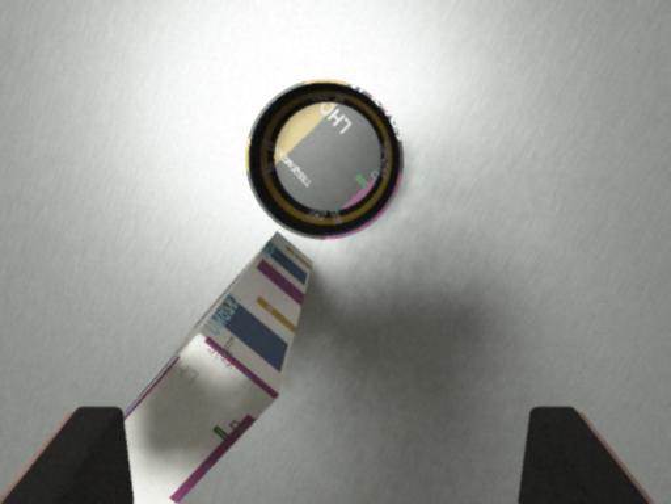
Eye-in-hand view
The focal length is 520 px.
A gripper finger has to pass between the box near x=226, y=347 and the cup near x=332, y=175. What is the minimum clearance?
0.6 inches.
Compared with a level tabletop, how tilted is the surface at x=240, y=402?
0°.
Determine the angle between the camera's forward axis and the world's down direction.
12°.
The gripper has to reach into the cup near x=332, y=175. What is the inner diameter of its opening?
2.9 inches.
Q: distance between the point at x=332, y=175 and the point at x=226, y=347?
7.1 inches.
